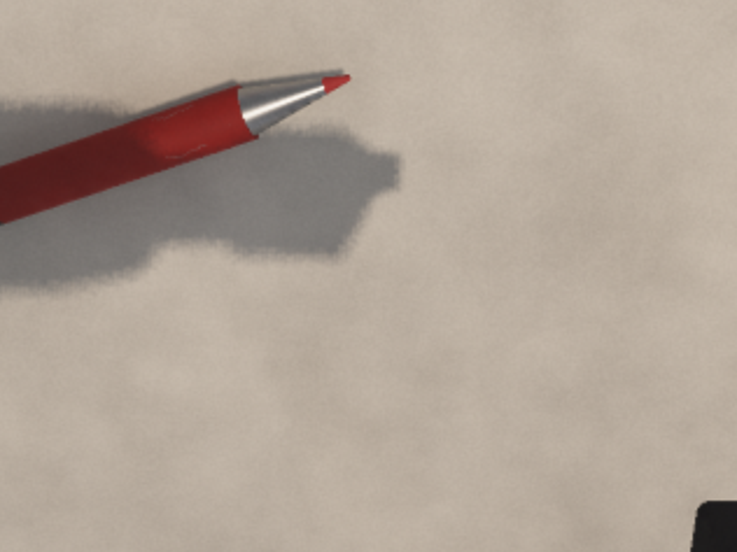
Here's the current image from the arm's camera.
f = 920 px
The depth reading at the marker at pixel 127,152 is 200 mm.
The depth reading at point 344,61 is 203 mm.
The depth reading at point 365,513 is 258 mm.
